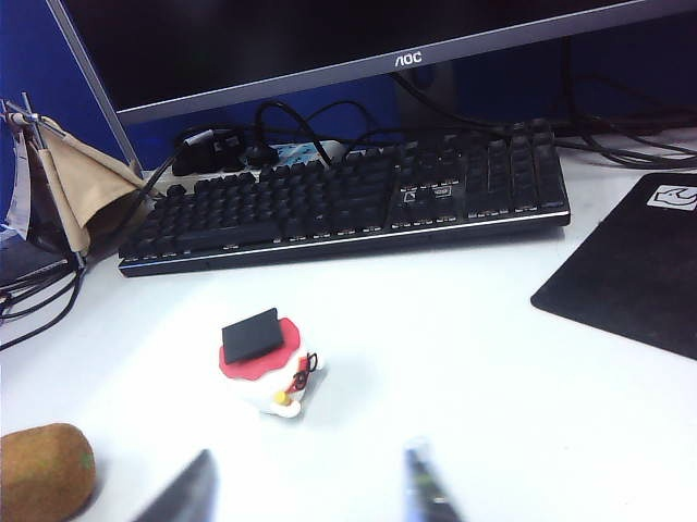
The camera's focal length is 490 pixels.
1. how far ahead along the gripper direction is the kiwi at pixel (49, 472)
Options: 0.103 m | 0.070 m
0.103 m
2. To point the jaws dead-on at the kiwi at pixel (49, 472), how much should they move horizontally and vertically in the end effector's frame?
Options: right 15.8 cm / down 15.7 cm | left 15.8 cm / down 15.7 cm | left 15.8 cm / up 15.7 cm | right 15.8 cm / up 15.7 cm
left 15.8 cm / down 15.7 cm
